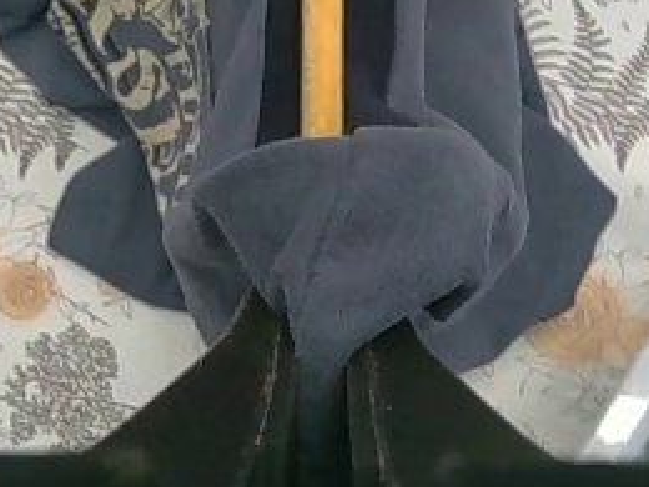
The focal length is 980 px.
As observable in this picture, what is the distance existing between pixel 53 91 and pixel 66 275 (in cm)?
9.2

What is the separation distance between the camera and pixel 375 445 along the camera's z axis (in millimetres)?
83

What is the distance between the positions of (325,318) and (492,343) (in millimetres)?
325

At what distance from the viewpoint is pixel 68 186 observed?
18.54 inches

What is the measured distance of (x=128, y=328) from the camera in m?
0.457

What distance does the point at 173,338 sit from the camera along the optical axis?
1.491 feet

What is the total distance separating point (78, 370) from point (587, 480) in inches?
17.31

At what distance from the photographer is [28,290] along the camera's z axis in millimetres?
465

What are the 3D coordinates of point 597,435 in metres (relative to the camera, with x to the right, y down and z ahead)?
(0.093, 0.065, 0.338)

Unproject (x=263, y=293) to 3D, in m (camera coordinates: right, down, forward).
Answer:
(-0.007, 0.006, 0.120)

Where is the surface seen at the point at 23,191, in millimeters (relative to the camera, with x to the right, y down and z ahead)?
(-146, -26, 477)

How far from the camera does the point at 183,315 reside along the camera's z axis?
457mm

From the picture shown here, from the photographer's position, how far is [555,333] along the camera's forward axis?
0.441 meters

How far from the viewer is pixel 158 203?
45.9 cm

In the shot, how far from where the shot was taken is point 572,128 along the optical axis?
46.2 cm
